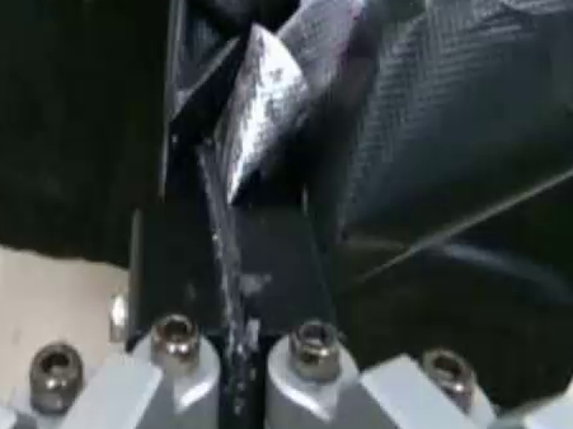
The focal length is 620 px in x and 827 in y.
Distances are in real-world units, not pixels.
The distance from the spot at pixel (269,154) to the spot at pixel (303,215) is twelve millimetres.
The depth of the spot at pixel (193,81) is one hundred twenty-eight millimetres.
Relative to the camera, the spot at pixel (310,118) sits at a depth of one hundred thirty-two millimetres.
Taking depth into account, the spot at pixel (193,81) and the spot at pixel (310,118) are twenty-five millimetres apart.
